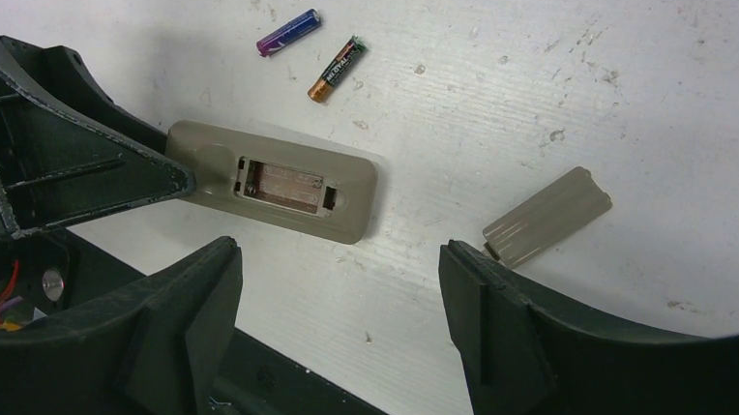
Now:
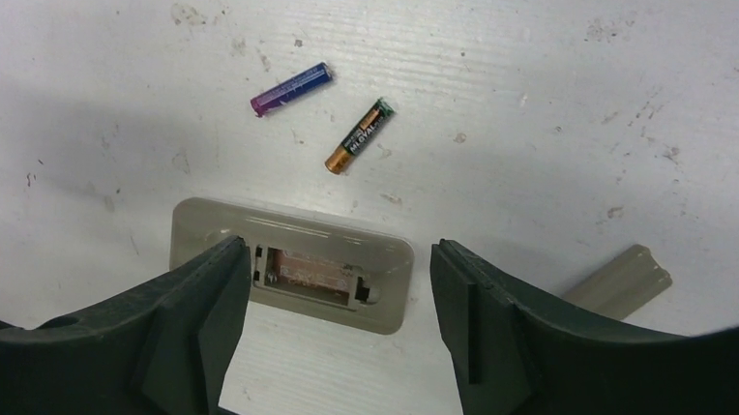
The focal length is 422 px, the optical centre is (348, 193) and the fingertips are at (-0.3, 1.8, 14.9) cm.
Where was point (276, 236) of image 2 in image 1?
[261, 153]
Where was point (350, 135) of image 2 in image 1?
[328, 67]
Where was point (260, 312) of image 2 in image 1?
[242, 225]
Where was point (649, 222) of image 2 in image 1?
[590, 145]
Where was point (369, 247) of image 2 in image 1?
[338, 164]
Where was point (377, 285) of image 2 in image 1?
[343, 194]
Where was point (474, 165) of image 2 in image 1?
[431, 94]
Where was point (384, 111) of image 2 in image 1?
[355, 46]
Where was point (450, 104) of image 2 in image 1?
[412, 41]
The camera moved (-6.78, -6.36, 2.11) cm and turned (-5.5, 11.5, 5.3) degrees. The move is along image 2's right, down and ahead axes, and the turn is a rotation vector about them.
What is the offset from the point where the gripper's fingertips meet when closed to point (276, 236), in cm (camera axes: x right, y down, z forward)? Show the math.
Same point in image 1: (261, 153)
Lens distortion: small
With the camera's turn undone = (261, 153) rotated by (5.5, -11.5, -5.3) degrees = (160, 121)
Shift in x = 160 - 276 = -116 px
Pixels from centre = 160 - 348 = -188 px
Depth = (focal length * move right - pixels from centre * move ahead) / shift = (422 * (-6.78) - (-188) * 2.11) / (-116) = (-2861.16 - (-396.68)) / (-116) = -2464.48 / (-116) = 21.2 cm
Right of the camera = (x - centre x) * depth / focal length = (276 - 348) * 21.2 / 422 = -3.6 cm
Down from the camera = (y - centre y) * depth / focal length = (236 - 193) * 21.2 / 422 = 2.2 cm
Offset = (right, down, depth) - fingertips = (-3.6, 2.2, 21.2) - (-0.3, 1.8, 14.9) = (-3.3, 0.4, 6.3) cm
Between the fingers? no
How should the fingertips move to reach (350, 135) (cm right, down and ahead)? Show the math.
Same point in image 1: (328, 67)
Lens distortion: small
With the camera's turn undone = (328, 67) rotated by (5.5, -11.5, -5.3) degrees = (224, 23)
Shift in x = 224 - 350 = -126 px
Pixels from centre = 224 - 348 = -124 px
Depth = (focal length * move right - pixels from centre * move ahead) / shift = (422 * (-6.78) - (-124) * 2.11) / (-126) = (-2861.16 - (-261.64)) / (-126) = -2599.52 / (-126) = 20.6 cm
Right of the camera = (x - centre x) * depth / focal length = (350 - 348) * 20.6 / 422 = 0.1 cm
Down from the camera = (y - centre y) * depth / focal length = (135 - 193) * 20.6 / 422 = -2.8 cm
Offset = (right, down, depth) - fingertips = (0.1, -2.8, 20.6) - (-0.3, 1.8, 14.9) = (0.4, -4.6, 5.7) cm
Between the fingers? no
